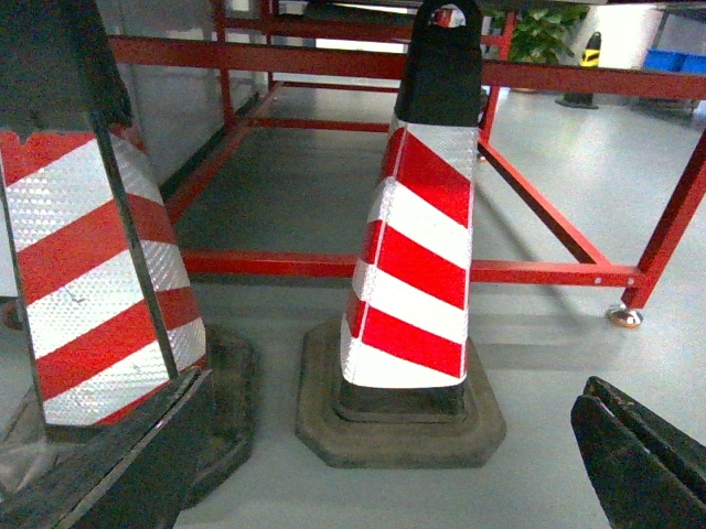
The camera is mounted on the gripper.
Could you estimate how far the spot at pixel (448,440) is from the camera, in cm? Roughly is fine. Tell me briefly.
Relative to the camera, the spot at pixel (448,440) sits at a depth of 73 centimetres.

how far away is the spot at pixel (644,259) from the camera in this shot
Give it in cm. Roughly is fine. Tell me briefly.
The depth of the spot at pixel (644,259) is 102 centimetres.

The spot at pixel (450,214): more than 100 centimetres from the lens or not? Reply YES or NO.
NO.

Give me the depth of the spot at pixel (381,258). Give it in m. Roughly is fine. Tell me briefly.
The distance from the camera to the spot at pixel (381,258) is 0.64 metres.

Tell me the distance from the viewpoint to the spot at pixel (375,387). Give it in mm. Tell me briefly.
The spot at pixel (375,387) is at a depth of 722 millimetres.

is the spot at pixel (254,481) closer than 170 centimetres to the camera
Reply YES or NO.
YES.

